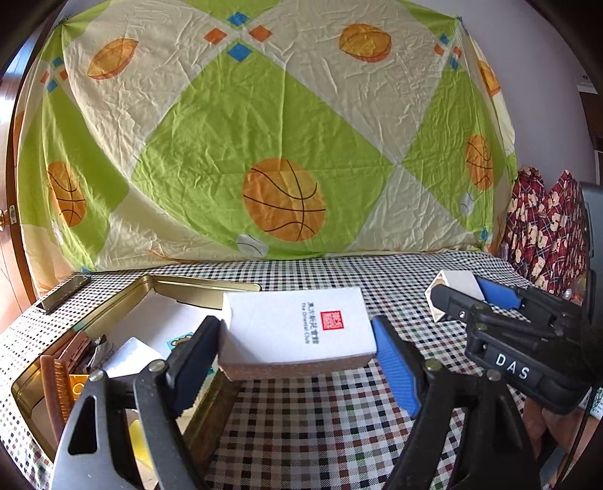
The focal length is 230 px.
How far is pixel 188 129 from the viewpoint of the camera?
33.3 centimetres

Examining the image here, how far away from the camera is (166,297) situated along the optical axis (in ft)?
1.00

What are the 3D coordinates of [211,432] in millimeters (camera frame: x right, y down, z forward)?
(-59, 124, 121)

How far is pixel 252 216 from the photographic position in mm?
412

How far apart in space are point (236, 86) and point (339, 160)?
0.793 feet

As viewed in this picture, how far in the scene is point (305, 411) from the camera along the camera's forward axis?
0.534ft

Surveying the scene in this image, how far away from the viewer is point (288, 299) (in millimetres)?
118

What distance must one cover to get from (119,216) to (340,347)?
493 millimetres

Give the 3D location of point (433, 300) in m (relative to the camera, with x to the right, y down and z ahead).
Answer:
(0.104, 0.033, 0.149)

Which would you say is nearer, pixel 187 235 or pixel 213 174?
pixel 213 174

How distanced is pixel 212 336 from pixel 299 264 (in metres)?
0.37

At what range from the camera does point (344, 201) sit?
430 millimetres

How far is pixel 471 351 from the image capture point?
0.08 meters

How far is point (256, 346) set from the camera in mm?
99

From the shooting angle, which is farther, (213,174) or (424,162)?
(424,162)

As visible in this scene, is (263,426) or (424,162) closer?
(263,426)

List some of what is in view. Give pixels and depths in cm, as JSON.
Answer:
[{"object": "hanging sheet", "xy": [264, 132], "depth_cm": 36.1}]

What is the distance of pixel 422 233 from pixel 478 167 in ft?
0.90
